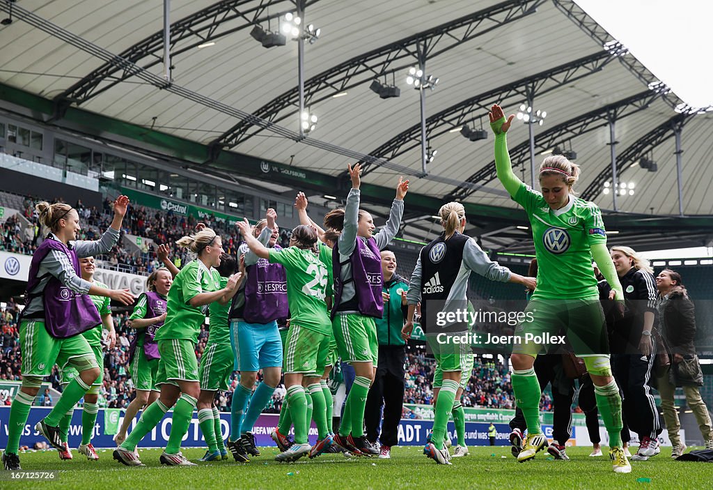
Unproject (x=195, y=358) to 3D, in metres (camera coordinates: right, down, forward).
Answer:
(-1.44, 1.01, 6.57)

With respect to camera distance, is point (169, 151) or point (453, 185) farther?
point (453, 185)

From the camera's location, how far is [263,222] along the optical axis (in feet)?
25.6

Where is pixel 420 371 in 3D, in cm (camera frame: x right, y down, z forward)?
(265, 518, 3033)

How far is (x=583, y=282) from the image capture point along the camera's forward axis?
210 inches

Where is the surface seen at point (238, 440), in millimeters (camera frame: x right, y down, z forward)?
(-1080, 1791, 6750)

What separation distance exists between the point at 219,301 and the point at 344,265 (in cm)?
124

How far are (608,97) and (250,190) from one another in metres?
17.7

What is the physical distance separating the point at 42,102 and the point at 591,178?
29.2m

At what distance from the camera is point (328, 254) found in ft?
23.7

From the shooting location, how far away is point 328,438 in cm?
637

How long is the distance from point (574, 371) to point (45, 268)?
517 centimetres

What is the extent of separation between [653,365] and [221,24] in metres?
19.3

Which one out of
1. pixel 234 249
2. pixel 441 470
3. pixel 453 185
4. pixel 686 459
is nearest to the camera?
pixel 441 470

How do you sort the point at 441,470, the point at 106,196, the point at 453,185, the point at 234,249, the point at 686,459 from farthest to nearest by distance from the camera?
the point at 453,185, the point at 234,249, the point at 106,196, the point at 686,459, the point at 441,470

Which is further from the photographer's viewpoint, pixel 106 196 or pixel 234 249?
pixel 234 249

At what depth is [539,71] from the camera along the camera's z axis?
31.6 m

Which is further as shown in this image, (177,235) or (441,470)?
(177,235)

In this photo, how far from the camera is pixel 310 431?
15.5 metres

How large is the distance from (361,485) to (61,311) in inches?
127

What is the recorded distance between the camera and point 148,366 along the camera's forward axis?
8.80 metres

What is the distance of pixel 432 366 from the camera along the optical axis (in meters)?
32.1

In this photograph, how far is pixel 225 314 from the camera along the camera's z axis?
7641 millimetres
